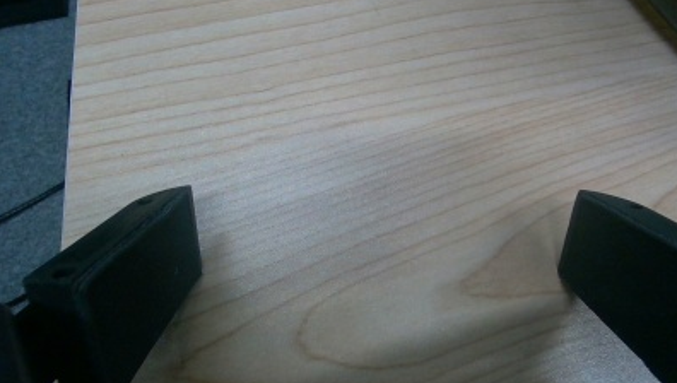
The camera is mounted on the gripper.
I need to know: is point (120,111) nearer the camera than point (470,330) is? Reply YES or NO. NO.
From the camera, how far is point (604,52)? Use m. Approximately 0.127 m.
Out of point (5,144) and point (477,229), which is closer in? Point (477,229).
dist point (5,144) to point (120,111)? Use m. Approximately 0.906 m.
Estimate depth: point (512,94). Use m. Approximately 0.120 m.
